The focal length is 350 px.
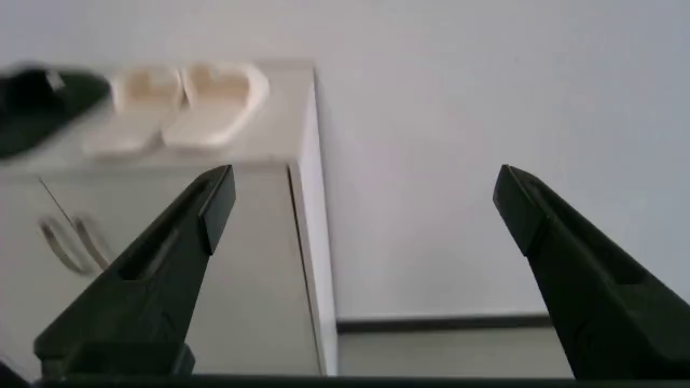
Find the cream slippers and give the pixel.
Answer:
(178, 102)

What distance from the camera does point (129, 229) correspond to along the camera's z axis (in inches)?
17.32
